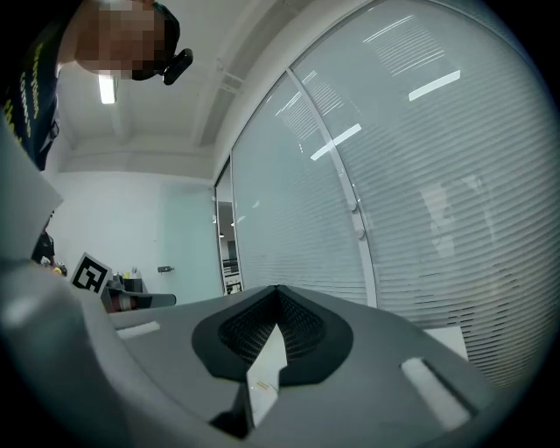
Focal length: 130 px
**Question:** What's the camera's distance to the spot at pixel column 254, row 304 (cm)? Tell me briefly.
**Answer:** That's 7.3 cm.

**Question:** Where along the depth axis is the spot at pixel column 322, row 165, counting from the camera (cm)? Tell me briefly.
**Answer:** Roughly 54.9 cm from the viewpoint.

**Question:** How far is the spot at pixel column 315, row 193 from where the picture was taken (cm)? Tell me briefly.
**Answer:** Around 58.3 cm.

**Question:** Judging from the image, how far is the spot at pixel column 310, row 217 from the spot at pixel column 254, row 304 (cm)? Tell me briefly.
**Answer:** About 56.1 cm, straight-line.

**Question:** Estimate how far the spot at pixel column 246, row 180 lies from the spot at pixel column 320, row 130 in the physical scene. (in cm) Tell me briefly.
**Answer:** I get 77.5 cm.

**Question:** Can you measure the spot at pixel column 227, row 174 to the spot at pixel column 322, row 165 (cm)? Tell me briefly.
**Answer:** I'd say 170.6 cm.

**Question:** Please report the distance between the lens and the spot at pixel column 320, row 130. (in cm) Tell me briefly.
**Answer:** Approximately 53.4 cm.

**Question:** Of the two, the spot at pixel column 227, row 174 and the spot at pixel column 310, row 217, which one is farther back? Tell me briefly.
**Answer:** The spot at pixel column 227, row 174 is the more distant one.

